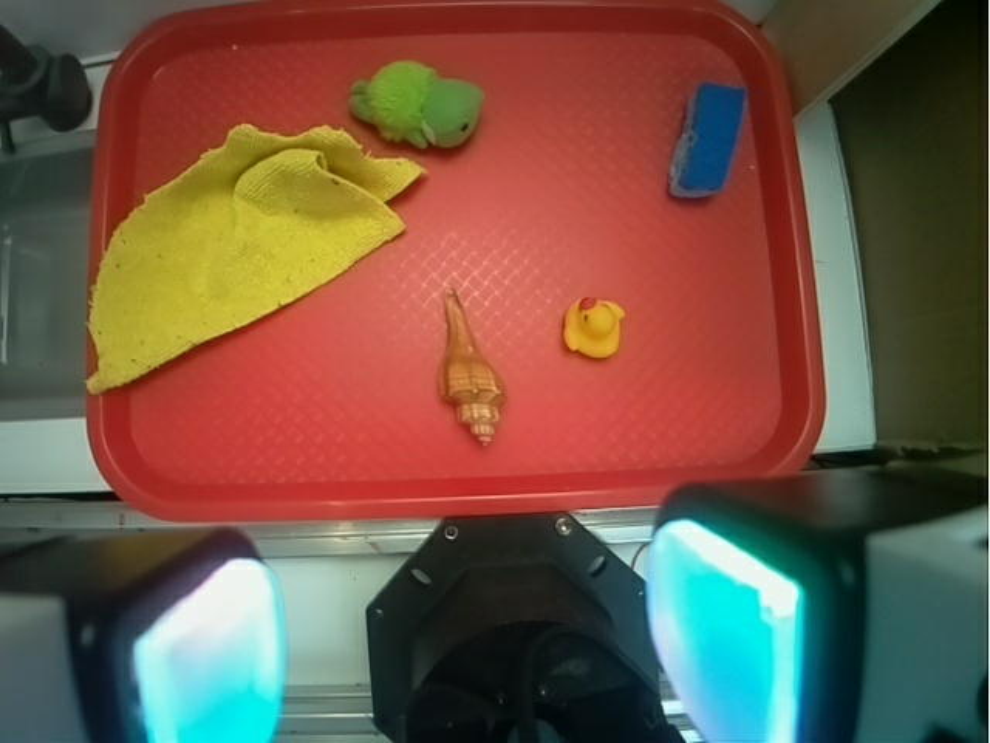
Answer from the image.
> need width of the yellow cloth located at [234, 248]
Give it in mm.
86 millimeters
> what depth is the green animal located at [413, 104] at
Give it in mm.
269 millimeters
> Measure the yellow cloth located at [234, 248] to the tray located at [464, 463], straight line. Give it in mm.
175 millimeters
